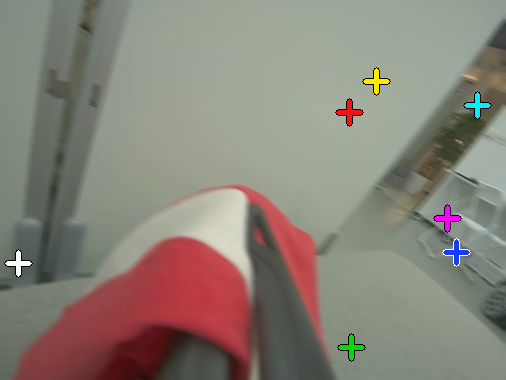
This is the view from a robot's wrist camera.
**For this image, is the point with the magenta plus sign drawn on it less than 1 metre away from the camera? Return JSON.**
{"value": false}

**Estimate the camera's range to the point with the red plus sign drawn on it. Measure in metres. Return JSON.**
{"value_m": 0.68}

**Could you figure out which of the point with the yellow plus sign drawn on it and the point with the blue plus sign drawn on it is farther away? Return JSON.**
{"value": "point with the blue plus sign drawn on it"}

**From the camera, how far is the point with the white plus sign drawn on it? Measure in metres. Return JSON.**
{"value_m": 0.44}

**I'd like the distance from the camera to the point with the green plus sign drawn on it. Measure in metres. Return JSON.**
{"value_m": 0.36}

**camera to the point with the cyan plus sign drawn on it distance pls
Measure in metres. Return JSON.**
{"value_m": 3.48}

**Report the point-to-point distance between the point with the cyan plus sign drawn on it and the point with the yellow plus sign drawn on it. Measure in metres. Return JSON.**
{"value_m": 3.86}

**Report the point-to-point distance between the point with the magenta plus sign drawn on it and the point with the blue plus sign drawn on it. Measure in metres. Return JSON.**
{"value_m": 0.38}

